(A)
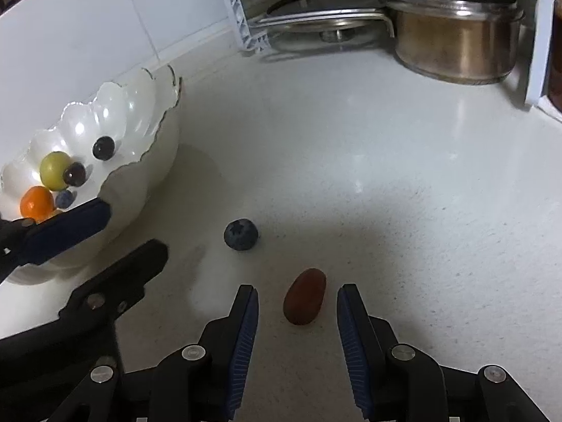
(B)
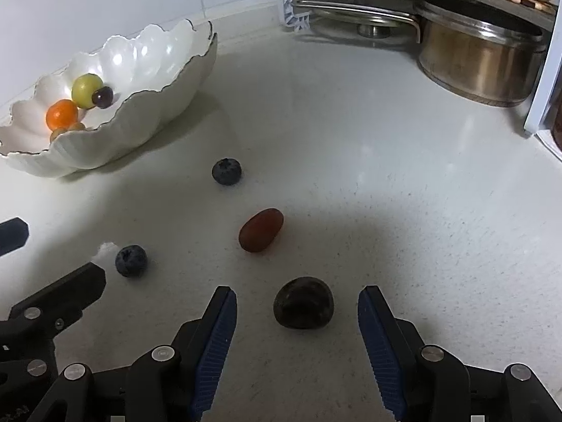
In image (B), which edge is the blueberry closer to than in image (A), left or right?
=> left
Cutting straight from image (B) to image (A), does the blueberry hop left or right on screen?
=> right
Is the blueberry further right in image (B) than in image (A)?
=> no
